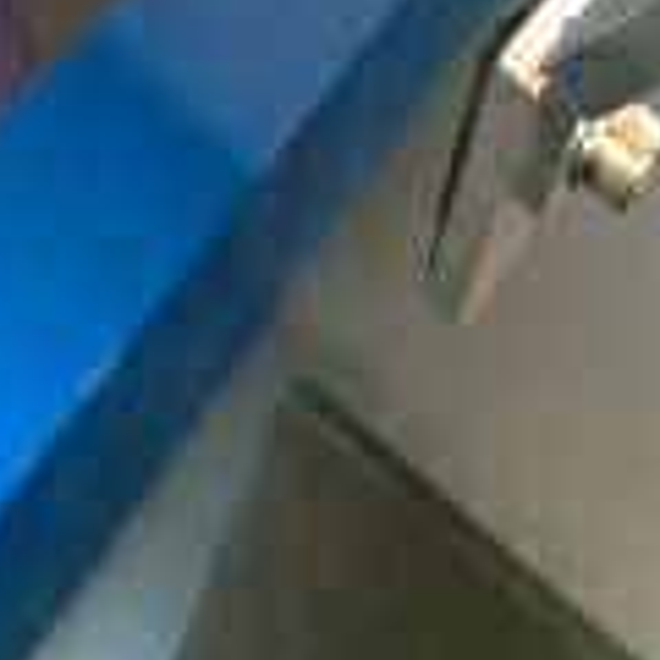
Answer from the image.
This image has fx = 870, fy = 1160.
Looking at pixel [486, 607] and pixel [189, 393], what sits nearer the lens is pixel [486, 607].
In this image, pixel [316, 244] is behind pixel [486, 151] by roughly 50 mm.
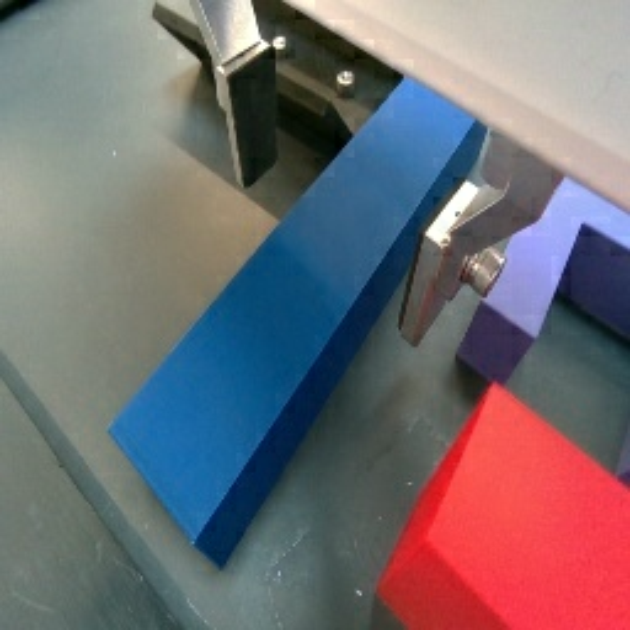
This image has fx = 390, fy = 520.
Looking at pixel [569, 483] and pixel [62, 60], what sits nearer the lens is pixel [569, 483].
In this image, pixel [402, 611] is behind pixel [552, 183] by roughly 28 mm.
